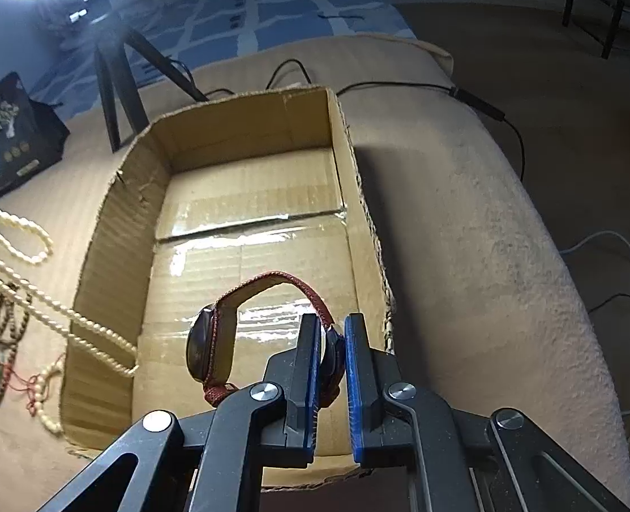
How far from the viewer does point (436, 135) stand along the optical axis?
29.3cm

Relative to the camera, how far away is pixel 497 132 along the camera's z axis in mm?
730

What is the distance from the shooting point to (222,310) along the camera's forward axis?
131 millimetres

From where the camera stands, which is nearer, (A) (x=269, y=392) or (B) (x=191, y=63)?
(A) (x=269, y=392)

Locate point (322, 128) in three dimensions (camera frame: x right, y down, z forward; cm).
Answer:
(0.6, -10.5, 27.6)

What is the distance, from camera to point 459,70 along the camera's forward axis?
892 millimetres

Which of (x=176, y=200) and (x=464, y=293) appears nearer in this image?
(x=464, y=293)

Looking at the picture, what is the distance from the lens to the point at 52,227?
12.25 inches

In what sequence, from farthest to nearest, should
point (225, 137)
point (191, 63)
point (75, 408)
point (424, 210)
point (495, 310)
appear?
point (191, 63) > point (225, 137) > point (424, 210) > point (495, 310) > point (75, 408)

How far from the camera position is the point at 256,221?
10.13 inches

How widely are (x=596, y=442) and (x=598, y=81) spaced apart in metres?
1.291

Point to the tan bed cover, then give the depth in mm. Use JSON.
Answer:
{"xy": [479, 254], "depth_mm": 225}

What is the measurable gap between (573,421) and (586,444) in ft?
0.067

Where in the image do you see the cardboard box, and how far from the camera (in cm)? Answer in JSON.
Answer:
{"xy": [248, 196], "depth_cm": 27.1}

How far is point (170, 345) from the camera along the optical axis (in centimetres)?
21.5

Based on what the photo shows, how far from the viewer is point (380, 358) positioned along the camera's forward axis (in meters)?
0.098

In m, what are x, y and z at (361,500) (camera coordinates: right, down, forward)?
(0.024, 0.136, 0.157)

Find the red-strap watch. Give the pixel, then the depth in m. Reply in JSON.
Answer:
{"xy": [225, 337], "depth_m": 0.130}

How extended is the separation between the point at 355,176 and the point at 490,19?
149.4cm

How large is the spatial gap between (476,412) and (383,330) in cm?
9.0
